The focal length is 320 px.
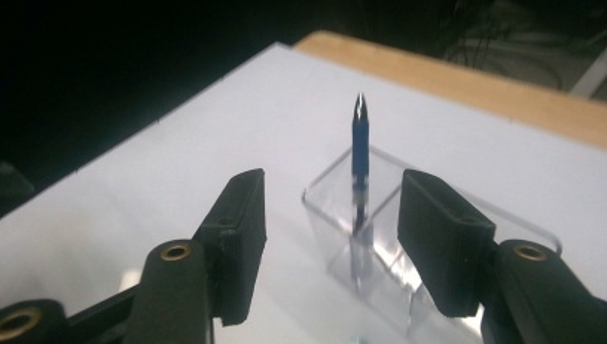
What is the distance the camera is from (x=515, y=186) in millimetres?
296

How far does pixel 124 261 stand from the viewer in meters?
0.326

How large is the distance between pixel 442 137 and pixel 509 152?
65 millimetres

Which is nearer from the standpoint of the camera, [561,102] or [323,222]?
[323,222]

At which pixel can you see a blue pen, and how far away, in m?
[359, 155], 0.220 m

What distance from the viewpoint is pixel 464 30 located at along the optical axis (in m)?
1.683

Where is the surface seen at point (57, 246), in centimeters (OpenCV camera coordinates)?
(-27.6, 8.3, 35.5)

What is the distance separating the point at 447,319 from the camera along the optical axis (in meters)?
0.162

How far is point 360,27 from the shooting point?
55.50 inches

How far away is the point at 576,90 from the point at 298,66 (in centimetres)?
129.3

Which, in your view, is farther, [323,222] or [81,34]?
[81,34]

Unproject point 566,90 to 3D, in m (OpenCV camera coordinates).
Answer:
(1.055, -0.330, 1.308)

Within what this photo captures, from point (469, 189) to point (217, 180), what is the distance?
0.266 meters

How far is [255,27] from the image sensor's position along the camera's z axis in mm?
1017

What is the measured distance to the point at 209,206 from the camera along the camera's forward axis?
1.162ft

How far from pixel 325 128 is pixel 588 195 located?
10.27 inches

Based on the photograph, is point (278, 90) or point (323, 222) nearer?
point (323, 222)

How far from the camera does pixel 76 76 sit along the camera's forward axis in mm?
601
